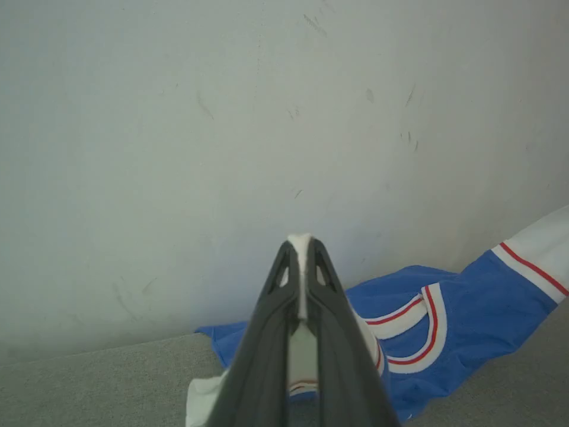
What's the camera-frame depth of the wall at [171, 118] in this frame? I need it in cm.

30.8 cm

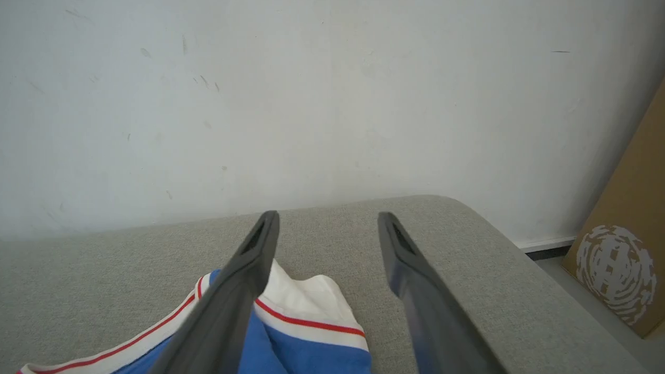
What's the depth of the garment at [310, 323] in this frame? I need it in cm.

22.3 cm

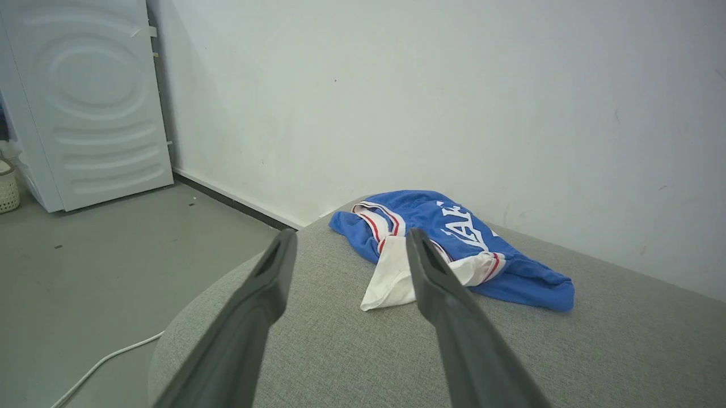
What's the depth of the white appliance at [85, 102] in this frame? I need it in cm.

96.3 cm

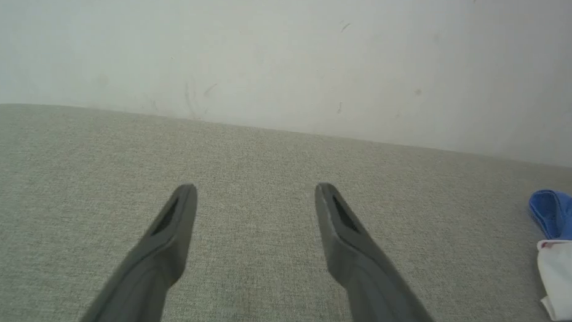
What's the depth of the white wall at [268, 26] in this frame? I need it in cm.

44.9 cm

